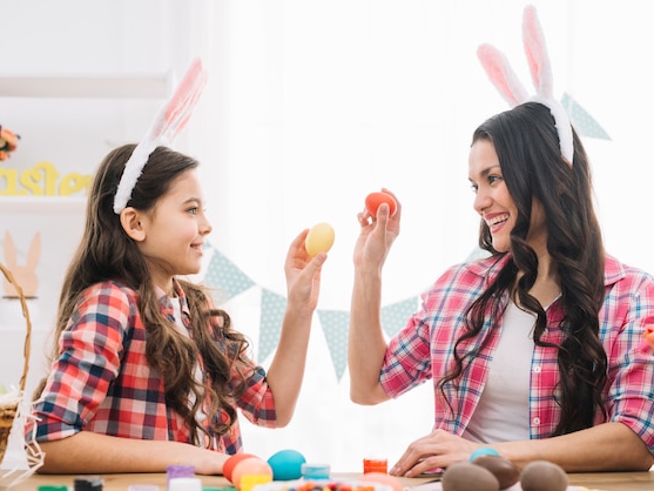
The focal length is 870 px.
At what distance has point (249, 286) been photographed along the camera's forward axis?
8.75 feet

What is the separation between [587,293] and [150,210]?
0.84 m

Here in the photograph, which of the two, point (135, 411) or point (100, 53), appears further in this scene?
point (100, 53)

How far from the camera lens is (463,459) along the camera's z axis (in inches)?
54.3

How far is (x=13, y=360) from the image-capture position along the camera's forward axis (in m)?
2.72

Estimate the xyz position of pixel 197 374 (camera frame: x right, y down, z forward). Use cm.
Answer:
(-23, 23, 154)

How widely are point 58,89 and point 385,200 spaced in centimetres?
131

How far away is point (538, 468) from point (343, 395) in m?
1.74

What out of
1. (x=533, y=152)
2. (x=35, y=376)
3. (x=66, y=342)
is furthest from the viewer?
(x=35, y=376)

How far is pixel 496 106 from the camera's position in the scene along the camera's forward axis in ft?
9.11

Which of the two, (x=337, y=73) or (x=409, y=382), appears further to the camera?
(x=337, y=73)

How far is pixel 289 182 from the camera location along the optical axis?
2746 millimetres

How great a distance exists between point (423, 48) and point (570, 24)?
49cm

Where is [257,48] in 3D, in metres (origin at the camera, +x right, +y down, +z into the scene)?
(-0.22, -0.63, 2.77)

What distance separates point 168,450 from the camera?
1318mm

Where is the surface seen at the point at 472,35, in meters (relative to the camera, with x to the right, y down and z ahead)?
(0.47, -0.68, 2.80)

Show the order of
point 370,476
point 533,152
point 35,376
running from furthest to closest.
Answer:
point 35,376, point 533,152, point 370,476

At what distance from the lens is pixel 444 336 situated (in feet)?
5.82

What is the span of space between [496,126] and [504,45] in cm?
113

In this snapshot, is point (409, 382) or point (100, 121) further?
point (100, 121)

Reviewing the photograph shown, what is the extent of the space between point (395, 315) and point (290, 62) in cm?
87

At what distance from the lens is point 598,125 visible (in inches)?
110

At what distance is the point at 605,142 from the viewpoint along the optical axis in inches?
111
